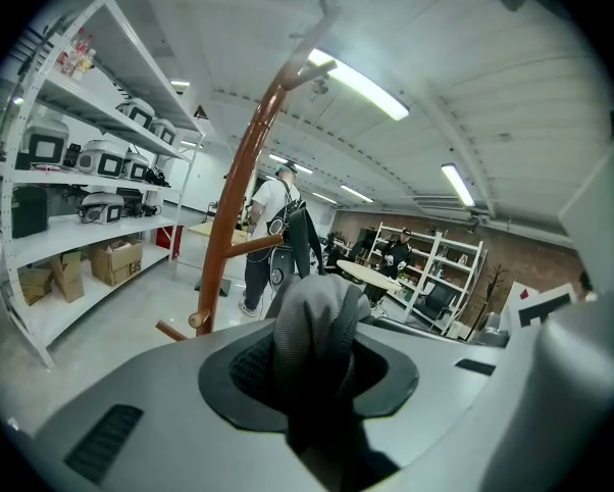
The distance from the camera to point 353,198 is 509 cm.
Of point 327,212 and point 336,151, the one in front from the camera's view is point 336,151.
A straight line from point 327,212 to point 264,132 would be 524 cm long.
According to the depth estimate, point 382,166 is 295 cm from the camera.
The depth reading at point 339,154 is 314 cm.
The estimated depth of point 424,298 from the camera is 266 cm.
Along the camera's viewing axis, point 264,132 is 18 cm out.
